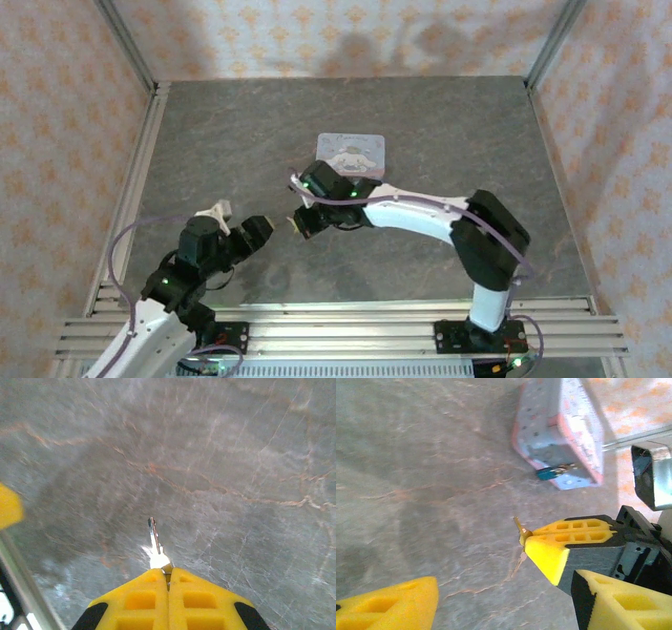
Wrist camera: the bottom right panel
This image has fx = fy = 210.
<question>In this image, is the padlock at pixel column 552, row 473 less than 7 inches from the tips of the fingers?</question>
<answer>no</answer>
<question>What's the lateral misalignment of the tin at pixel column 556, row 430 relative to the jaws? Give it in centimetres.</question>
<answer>right 6.2 centimetres</answer>
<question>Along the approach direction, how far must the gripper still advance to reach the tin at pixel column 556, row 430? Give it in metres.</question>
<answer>0.193 metres</answer>
